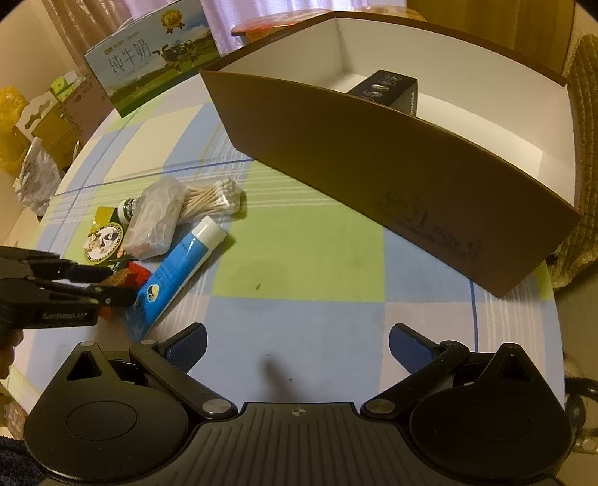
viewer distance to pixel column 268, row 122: 0.232 m.
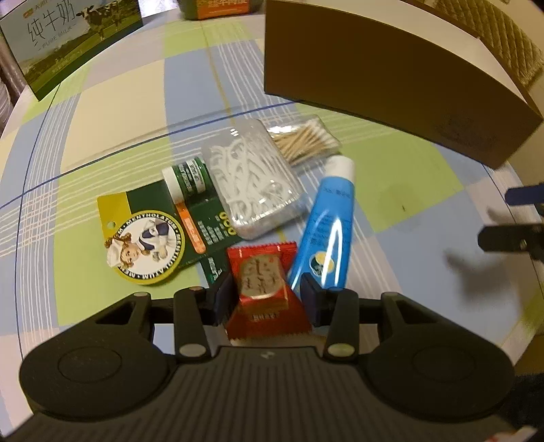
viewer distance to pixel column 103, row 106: 0.266 m.
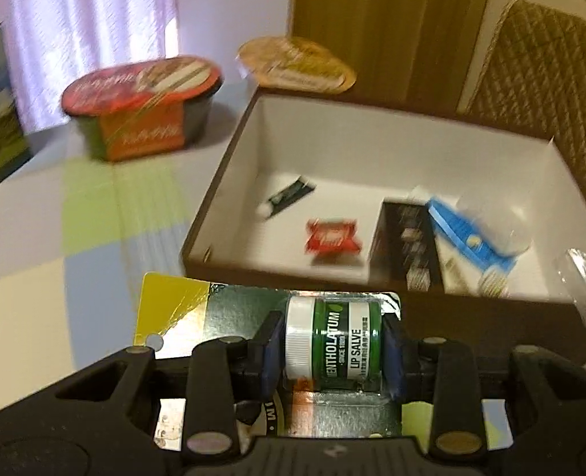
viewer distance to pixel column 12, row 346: 0.325 m.
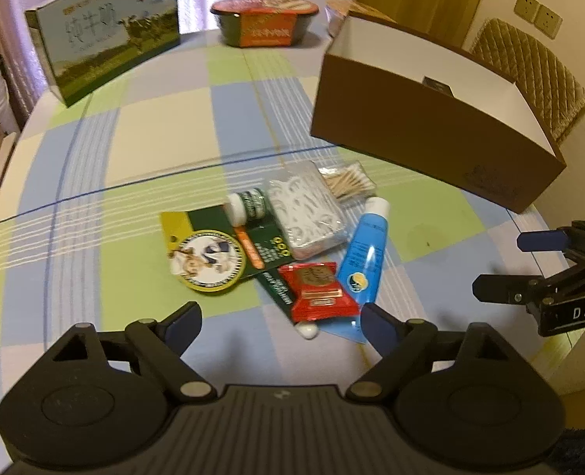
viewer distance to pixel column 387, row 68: 0.455 m.
